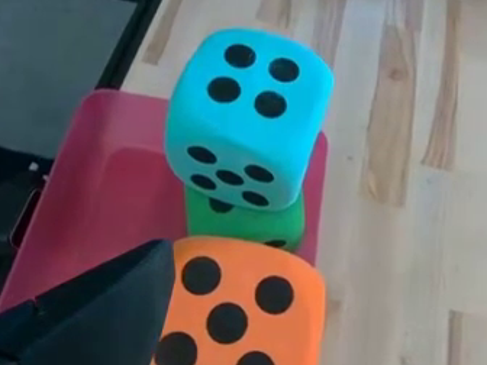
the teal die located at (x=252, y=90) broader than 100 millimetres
Nope.
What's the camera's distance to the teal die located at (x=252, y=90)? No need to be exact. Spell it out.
Two hundred fifty-one millimetres.
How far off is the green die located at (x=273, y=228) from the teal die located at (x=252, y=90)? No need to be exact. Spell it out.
Ninety-eight millimetres.
